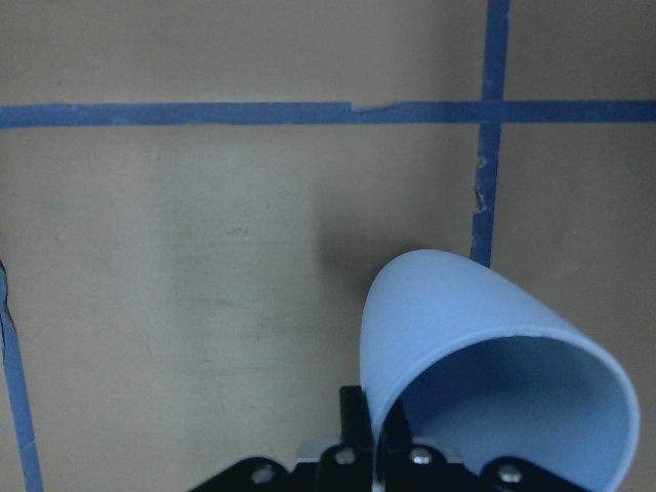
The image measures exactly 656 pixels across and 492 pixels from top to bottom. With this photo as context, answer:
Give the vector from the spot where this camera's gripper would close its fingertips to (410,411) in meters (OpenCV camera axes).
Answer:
(0.020, 0.010, 0.035)

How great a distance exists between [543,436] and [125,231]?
0.202 m

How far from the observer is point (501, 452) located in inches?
6.55

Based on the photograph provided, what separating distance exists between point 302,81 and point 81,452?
9.18 inches

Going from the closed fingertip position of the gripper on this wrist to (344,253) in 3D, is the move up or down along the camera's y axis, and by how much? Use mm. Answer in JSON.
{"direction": "up", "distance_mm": 54}

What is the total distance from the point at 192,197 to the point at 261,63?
71mm

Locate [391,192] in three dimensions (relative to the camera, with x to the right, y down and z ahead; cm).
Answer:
(2.8, -2.6, 23.0)

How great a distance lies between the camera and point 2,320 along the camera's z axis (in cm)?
24.6

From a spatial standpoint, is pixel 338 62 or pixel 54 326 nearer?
pixel 338 62

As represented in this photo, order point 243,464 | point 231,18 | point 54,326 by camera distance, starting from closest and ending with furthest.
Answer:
point 243,464 → point 231,18 → point 54,326

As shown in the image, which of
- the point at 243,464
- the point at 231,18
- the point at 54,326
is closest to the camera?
the point at 243,464

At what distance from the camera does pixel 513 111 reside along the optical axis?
221 millimetres

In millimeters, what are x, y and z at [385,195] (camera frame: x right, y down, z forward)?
(26, -24, 230)

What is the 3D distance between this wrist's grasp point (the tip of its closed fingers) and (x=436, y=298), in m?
0.047

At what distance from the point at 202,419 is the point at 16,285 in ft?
0.388

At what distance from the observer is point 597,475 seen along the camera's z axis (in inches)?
5.61

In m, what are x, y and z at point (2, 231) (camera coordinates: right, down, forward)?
(-0.164, -0.007, 0.235)

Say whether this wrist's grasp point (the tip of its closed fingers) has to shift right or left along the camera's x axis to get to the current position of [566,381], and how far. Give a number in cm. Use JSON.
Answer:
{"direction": "right", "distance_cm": 6.6}

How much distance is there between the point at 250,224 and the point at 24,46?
13.1cm

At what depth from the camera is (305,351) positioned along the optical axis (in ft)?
0.816

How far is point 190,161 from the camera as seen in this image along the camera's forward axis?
227 millimetres

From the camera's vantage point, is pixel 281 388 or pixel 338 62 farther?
pixel 281 388

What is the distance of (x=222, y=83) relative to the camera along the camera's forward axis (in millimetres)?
219

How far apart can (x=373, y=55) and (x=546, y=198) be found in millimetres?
107

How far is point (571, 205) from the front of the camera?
23.1 centimetres

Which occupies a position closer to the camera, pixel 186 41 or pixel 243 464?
pixel 243 464

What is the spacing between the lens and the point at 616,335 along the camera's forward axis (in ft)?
0.808
